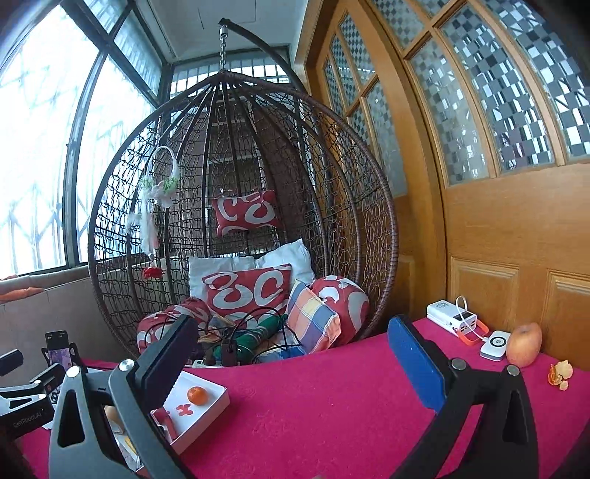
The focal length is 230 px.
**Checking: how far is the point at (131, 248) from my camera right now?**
28.1 in

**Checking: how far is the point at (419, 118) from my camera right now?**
20.3 in

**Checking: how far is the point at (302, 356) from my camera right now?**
19.7 in

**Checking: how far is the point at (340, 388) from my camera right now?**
14.4 in

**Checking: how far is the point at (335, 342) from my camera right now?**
20.1 in

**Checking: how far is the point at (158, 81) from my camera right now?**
55.5 in

